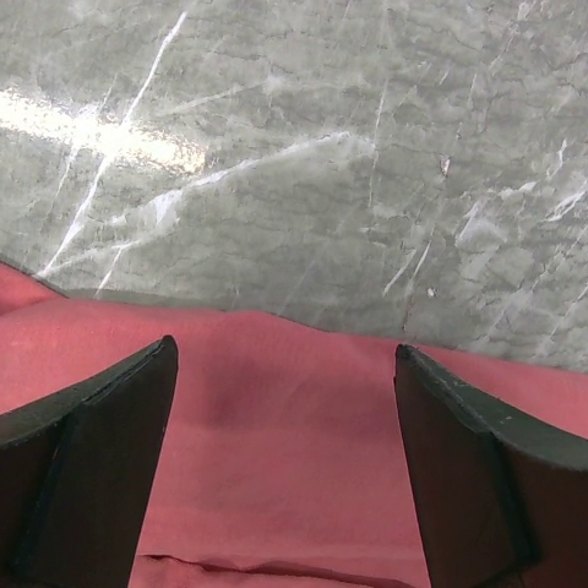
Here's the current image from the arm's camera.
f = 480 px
From fingertips to the salmon-pink cloth at (282,490), what's the distance?
(A) 88.2 centimetres (B) 41.9 centimetres (C) 9.4 centimetres (D) 19.9 centimetres
(C)
